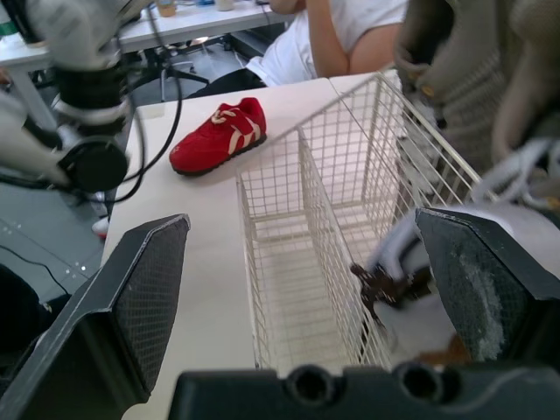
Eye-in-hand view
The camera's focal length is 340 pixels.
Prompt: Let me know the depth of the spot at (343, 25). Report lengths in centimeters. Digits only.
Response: 89.6

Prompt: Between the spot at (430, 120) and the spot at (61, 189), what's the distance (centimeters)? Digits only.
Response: 34.5

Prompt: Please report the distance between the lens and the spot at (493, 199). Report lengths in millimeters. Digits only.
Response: 148

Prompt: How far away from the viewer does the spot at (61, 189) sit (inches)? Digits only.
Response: 13.5

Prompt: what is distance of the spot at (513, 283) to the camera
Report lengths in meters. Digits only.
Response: 0.062

